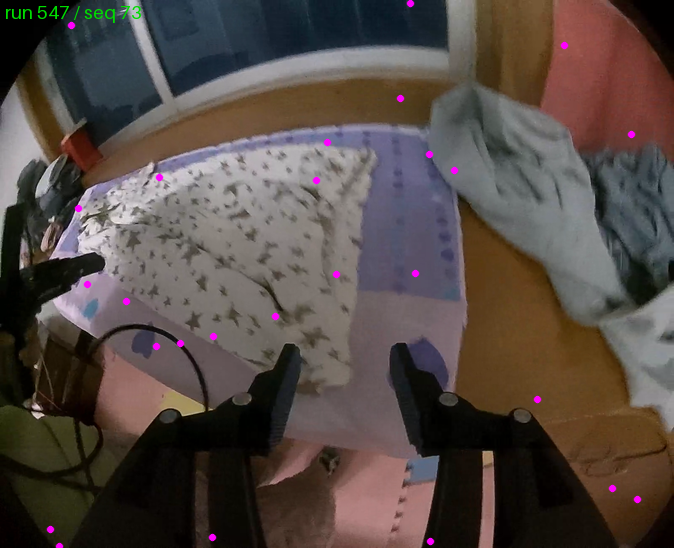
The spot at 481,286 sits 20.8 cm from the camera.
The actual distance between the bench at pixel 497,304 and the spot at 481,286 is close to 2.2 cm.
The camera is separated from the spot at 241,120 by 39.3 cm.
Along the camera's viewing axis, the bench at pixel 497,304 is 19.9 cm out.
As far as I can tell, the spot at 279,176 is 29.9 cm from the camera.
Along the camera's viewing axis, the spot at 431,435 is 6.5 cm out.
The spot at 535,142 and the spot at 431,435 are 29.1 cm apart.
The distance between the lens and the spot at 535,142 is 18.6 cm.
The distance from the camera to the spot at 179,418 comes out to 6.3 cm.
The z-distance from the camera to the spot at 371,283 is 21.7 cm.
